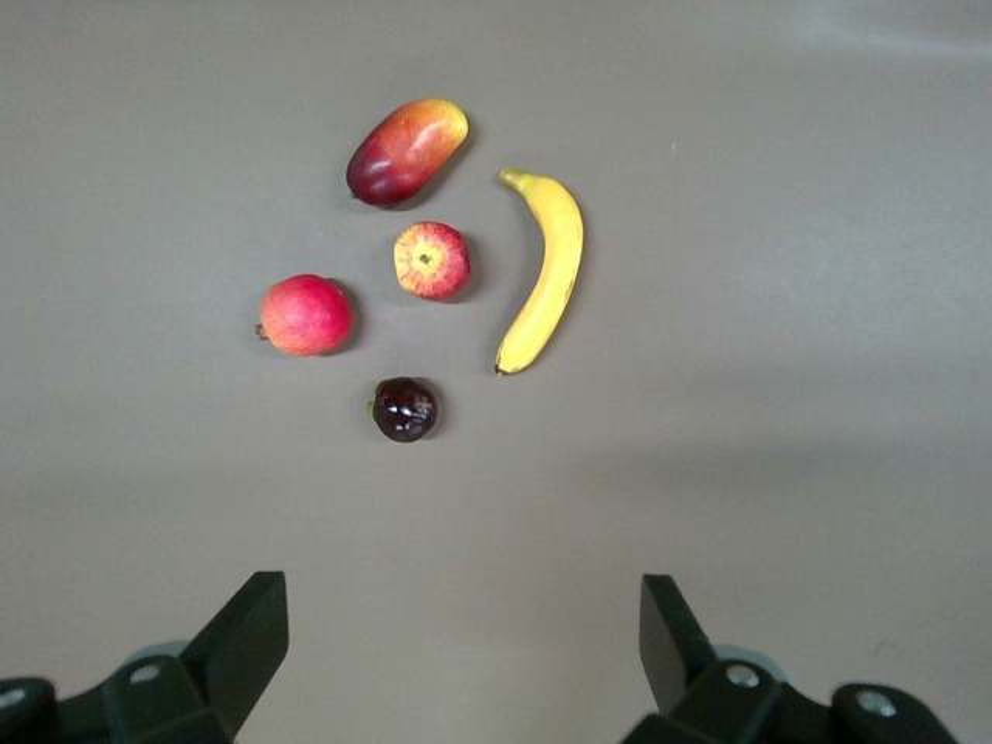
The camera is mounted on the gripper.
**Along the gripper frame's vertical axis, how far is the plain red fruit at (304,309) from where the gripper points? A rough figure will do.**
up 9 cm

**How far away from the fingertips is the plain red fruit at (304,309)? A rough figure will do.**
42 cm

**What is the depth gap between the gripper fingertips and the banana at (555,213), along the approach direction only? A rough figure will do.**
39 cm

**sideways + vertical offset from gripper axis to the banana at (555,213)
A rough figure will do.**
right 6 cm, up 18 cm

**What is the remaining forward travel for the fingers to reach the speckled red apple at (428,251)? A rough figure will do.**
37 cm

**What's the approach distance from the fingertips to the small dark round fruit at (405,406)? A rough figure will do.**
38 cm

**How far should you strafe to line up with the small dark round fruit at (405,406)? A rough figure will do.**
left 8 cm

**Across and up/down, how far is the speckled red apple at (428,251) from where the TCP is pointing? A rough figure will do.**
left 5 cm, up 14 cm

